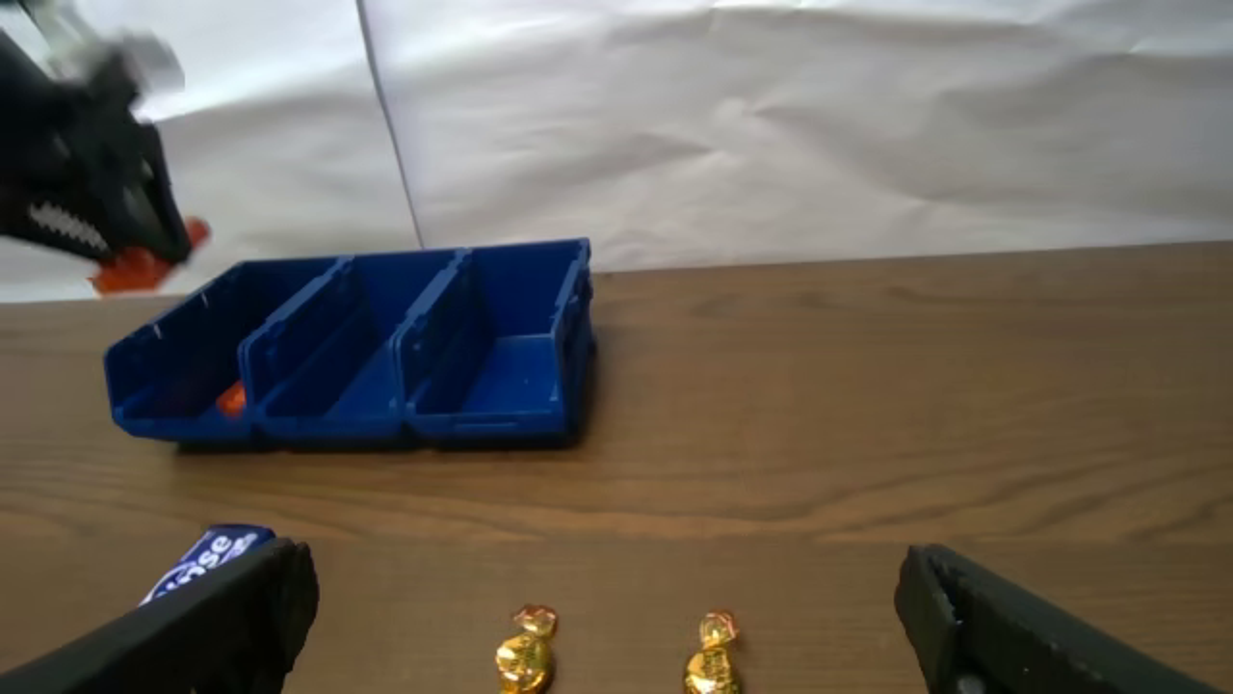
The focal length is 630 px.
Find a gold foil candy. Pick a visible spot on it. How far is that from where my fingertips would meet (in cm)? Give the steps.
Where the fingertips would meet: pixel (615, 547), depth ≈ 9.9 cm
Gold foil candy: pixel (524, 654), depth ≈ 26.2 cm
Forward = object depth - fingertip depth = 26.2 - 9.9 = 16.3 cm
Right of the fingertips ≈ -3.7 cm
Down from the fingertips ≈ 9.5 cm
Total distance = sqrt(forward^2 + right^2 + down^2) = sqrt(16.3^2 + (-3.7)^2 + 9.5^2) = 19.2 cm
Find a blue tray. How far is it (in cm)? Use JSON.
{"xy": [465, 357], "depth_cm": 45.4}
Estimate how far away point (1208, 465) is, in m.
0.33
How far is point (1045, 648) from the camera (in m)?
0.07
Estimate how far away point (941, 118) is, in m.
0.51
